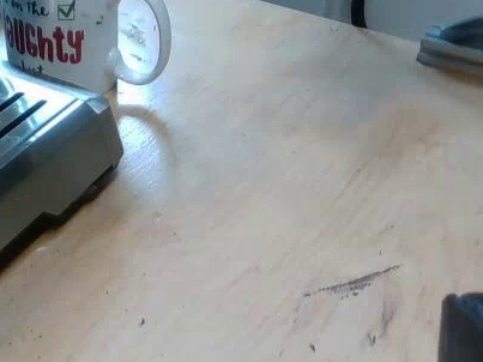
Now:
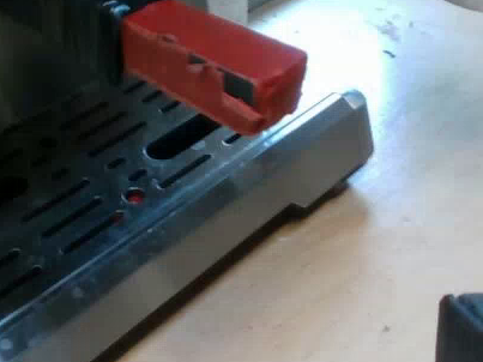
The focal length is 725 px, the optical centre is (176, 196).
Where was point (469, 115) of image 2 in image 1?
[209, 112]
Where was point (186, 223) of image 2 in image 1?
out of view
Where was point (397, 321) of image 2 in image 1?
[153, 314]
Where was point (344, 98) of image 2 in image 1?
[87, 104]
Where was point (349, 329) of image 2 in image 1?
[108, 328]
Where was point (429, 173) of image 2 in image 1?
[176, 169]
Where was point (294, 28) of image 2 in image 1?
hidden
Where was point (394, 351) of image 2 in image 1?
[151, 343]
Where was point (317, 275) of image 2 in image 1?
[75, 280]
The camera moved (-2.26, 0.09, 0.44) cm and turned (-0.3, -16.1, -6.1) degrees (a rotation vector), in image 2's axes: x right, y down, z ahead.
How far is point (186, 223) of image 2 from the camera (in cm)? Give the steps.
Match in image 1: out of view, so can't triangulate
Depth by eye ≈ 34.1 cm
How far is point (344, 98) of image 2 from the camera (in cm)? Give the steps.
Match in image 1: (87, 104)
Lens distortion: small
Corrected for the turn = (87, 104) rotated by (0.3, 16.1, 6.1) degrees = (302, 101)
Parallax in x = 302 − 344 = -42 px
Pixels from centre = 302 − 176 = 126 px
Depth = (focal length × move right − pixels from centre × move ahead) / parallax = (725 × (-2.26) − 126 × 0.44) / (-42) = (-1638.5 − 55.44) / (-42) = -1693.94 / (-42) = 40.3 cm
